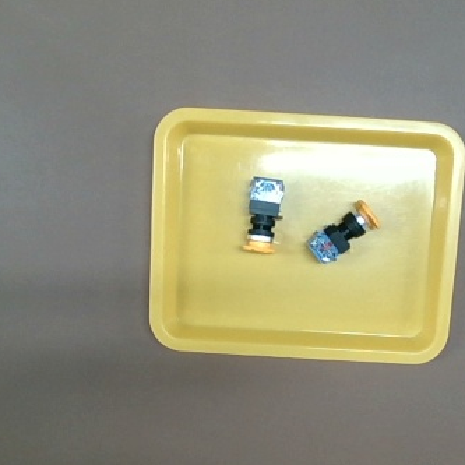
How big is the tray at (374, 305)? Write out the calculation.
Real size ≈ 33.2 cm
Opposite edges: (152, 227), (457, 244)
Apparent size = √((457 - 152)² + (244 - 227)²) = 305 px
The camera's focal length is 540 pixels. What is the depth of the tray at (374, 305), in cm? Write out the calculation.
Distance = focal length × real size / apparent size = 540 × 33.2 / 305 = 58.8 cm
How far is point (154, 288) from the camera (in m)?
0.595
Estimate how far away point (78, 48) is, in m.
0.587
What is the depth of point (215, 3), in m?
0.579
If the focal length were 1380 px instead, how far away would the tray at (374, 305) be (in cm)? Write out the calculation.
Distance = focal length × real size / apparent size = 1380 × 33.2 / 305 = 150.2 cm
